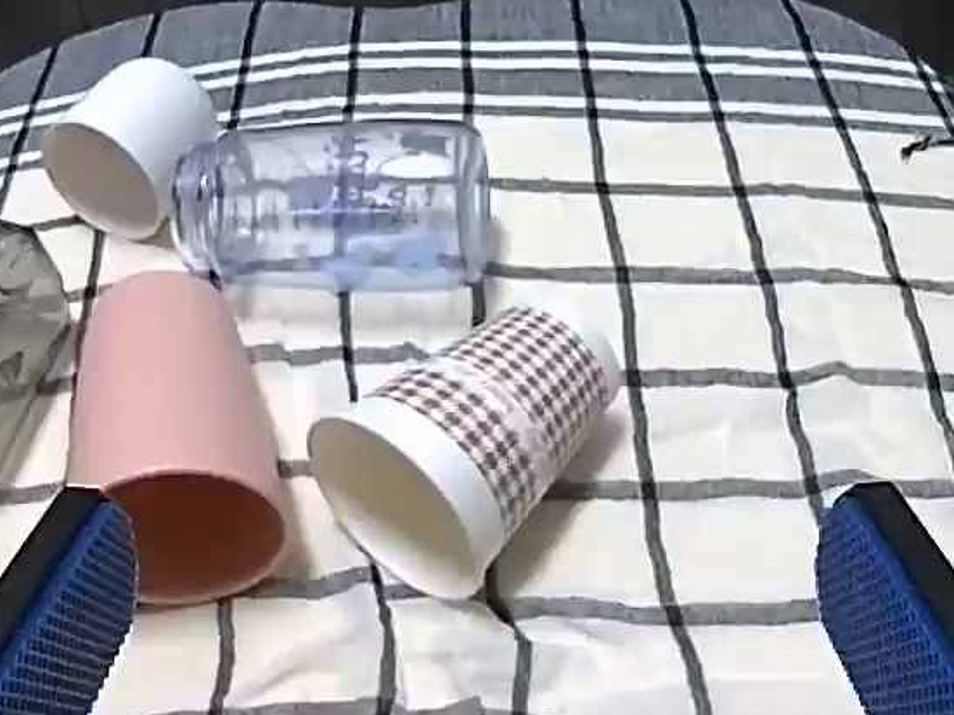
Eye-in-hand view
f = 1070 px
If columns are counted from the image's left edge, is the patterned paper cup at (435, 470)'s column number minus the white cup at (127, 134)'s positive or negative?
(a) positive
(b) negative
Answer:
(a) positive
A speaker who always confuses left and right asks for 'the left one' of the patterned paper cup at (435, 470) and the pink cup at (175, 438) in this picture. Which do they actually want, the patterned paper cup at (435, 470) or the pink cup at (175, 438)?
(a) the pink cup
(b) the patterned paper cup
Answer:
(b) the patterned paper cup
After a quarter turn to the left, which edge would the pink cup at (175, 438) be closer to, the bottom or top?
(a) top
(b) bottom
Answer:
(b) bottom
